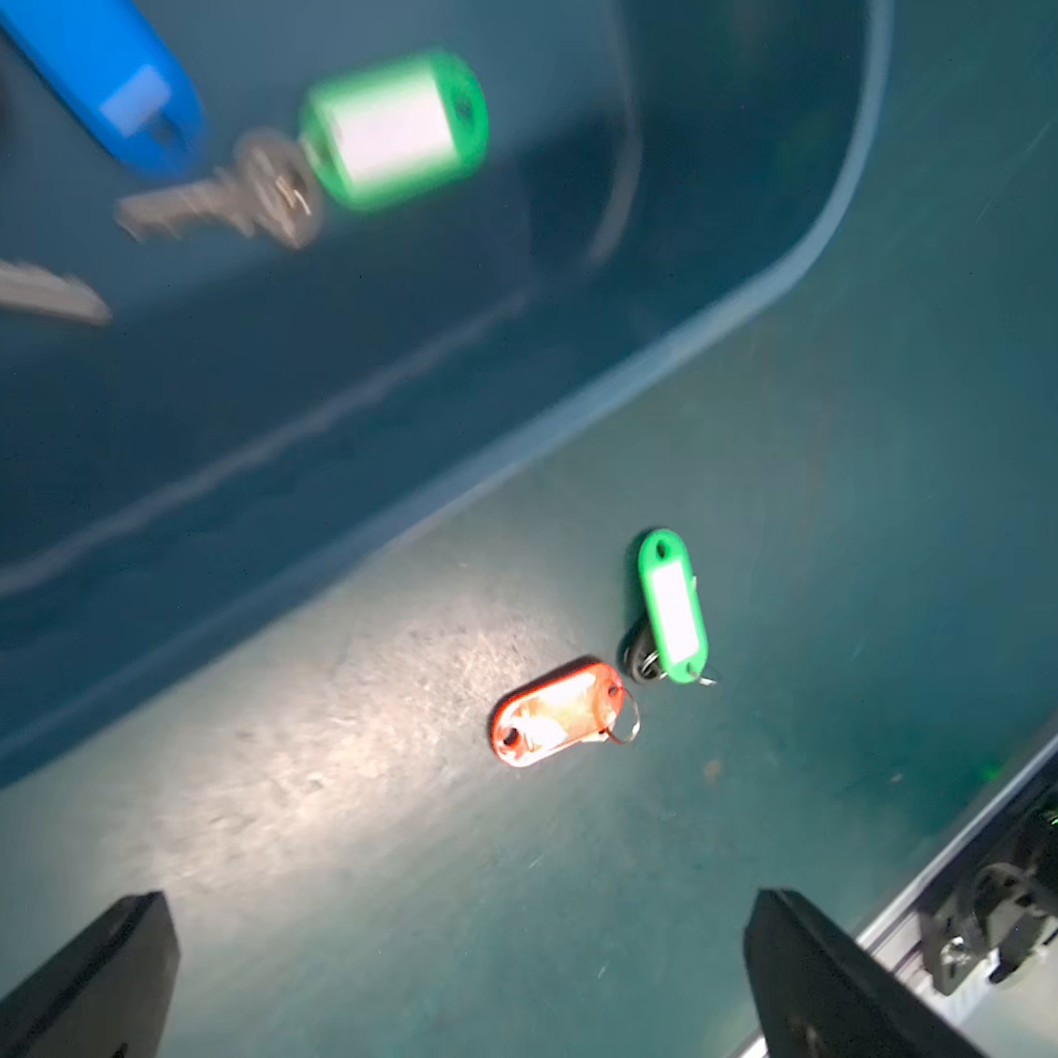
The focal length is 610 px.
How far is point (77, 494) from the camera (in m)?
0.132
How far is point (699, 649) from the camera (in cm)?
21.4
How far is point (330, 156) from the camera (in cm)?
13.8
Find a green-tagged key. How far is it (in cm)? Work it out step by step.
Location: (394, 125)
Edge pixels: (308, 159), (484, 101)
Apparent size = √((484 - 308)² + (159 - 101)²) = 185 px
Physical size ≈ 4.6 cm
Depth = focal length × physical size / apparent size = 610 × 4.6 / 185 = 15.2 cm
